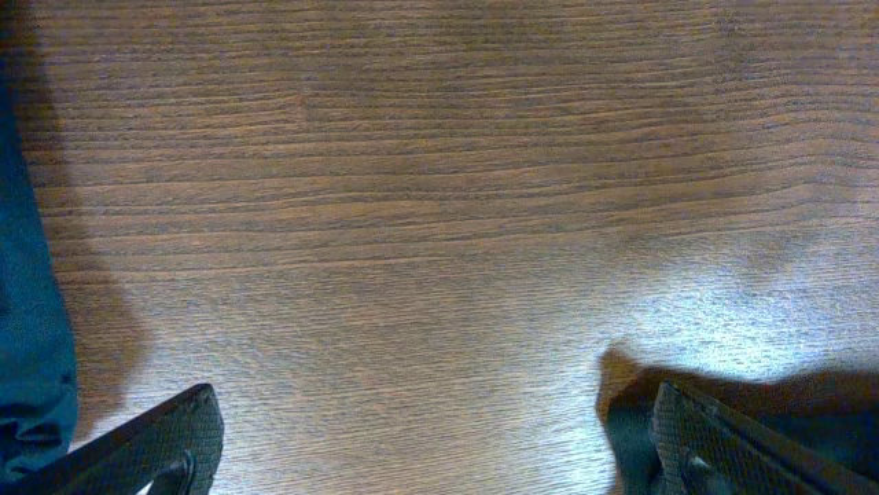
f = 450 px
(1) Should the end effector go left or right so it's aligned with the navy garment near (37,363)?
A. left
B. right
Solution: A
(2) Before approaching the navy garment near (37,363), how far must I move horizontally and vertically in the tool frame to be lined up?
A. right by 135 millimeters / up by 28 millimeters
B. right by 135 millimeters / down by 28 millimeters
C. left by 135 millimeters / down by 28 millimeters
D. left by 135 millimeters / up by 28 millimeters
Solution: C
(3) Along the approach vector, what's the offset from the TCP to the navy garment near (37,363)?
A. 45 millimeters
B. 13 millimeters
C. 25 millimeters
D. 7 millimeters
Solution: A
